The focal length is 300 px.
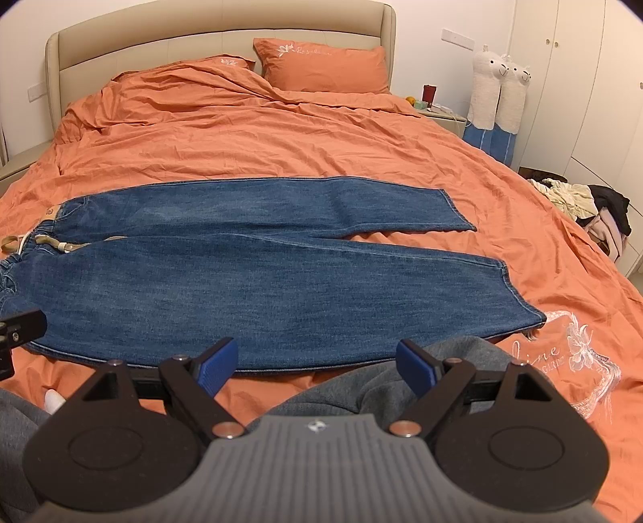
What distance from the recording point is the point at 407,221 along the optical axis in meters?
0.518

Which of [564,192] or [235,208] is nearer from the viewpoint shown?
[235,208]

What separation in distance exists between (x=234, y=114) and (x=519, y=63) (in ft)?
7.294

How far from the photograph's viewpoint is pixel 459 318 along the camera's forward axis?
36.4cm

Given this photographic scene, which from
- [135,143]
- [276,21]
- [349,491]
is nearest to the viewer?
[349,491]

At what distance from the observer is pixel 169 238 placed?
1.333 ft

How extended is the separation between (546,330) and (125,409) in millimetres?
497

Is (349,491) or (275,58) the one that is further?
(275,58)

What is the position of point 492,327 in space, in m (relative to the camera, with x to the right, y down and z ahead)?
(0.232, 0.077, 0.349)

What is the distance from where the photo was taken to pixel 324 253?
0.429 meters

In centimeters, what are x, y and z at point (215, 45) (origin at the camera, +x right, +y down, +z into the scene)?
(-50.9, -108.3, 107.8)

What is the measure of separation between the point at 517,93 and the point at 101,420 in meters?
2.287

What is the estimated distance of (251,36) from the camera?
1.117 metres

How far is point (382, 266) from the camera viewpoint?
0.425 metres

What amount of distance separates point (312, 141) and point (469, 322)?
630 millimetres

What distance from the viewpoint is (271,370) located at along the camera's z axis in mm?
292

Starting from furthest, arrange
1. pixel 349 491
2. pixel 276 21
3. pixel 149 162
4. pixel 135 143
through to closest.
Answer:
pixel 276 21
pixel 135 143
pixel 149 162
pixel 349 491

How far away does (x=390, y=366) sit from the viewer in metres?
0.218

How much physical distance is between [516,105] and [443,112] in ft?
1.945

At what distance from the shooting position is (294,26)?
3.774 ft

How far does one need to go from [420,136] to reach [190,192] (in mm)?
742

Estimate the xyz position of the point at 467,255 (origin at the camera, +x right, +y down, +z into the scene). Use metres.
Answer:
(0.246, -0.024, 0.457)

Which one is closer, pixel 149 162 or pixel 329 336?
pixel 329 336
